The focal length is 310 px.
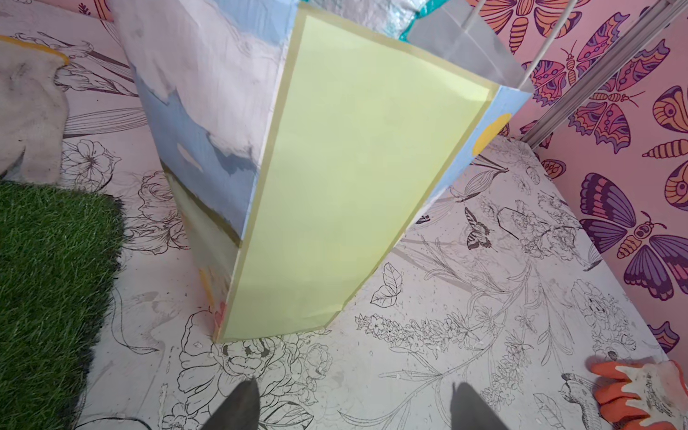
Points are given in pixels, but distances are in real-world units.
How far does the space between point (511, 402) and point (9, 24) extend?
74.6 cm

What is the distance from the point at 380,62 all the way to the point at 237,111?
0.215ft

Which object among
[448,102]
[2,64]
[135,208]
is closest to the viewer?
[448,102]

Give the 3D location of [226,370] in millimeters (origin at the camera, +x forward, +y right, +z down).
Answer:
(280, -103, 129)

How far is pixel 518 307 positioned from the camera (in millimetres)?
472

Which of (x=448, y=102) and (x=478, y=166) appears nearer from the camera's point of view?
(x=448, y=102)

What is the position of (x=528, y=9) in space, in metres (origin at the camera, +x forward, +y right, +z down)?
(0.610, 0.362, -0.376)

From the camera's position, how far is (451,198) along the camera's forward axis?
56.1 cm

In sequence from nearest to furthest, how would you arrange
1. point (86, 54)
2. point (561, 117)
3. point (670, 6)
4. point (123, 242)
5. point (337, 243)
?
point (337, 243), point (123, 242), point (86, 54), point (670, 6), point (561, 117)

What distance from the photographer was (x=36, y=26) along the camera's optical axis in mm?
412

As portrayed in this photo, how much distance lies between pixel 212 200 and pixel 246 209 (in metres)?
0.029

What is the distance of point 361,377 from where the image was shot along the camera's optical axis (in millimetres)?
320

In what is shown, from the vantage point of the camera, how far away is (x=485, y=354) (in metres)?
0.397

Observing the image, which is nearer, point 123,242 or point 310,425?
point 310,425

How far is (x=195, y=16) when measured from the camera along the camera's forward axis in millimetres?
123

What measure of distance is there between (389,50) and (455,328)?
0.359 meters

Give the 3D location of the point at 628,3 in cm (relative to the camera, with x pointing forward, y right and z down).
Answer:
(64.0, 59.2, -40.8)

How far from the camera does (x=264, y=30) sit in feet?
0.395

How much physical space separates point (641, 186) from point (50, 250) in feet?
3.209

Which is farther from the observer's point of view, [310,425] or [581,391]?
[581,391]

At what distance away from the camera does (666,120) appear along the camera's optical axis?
0.634 m

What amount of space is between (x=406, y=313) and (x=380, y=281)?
0.049 m

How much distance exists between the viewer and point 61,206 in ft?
0.963
